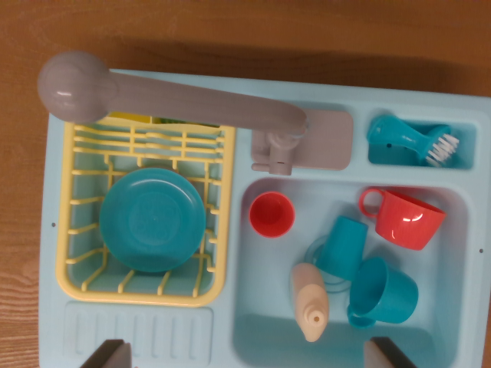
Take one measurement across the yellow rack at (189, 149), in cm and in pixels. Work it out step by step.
Actual span ≈ 14.0 cm
Opposite edges: (60, 204), (228, 216)
Span in pixels = sqrt((228 - 60)^2 + (216 - 204)^2) = 168 px
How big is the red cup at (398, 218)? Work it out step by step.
Actual span ≈ 7.3 cm
Opposite edges: (358, 202), (434, 232)
Span in pixels = sqrt((434 - 358)^2 + (232 - 202)^2) = 82 px
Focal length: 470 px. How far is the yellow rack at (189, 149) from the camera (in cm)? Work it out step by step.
Distance from the camera = focal length * actual span / span in pixels = 470 * 14.0 / 168 = 39.2 cm
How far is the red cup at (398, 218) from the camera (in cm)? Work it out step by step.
Distance from the camera = focal length * actual span / span in pixels = 470 * 7.3 / 82 = 41.8 cm
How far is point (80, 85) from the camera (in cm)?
20.9
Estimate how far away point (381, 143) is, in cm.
41.0
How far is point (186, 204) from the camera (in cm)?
44.0
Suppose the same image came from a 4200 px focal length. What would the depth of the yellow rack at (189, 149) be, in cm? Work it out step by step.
Distance from the camera = focal length * actual span / span in pixels = 4200 * 14.0 / 168 = 350.0 cm
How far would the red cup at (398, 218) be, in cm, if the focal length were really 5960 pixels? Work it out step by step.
Distance from the camera = focal length * actual span / span in pixels = 5960 * 7.3 / 82 = 530.6 cm
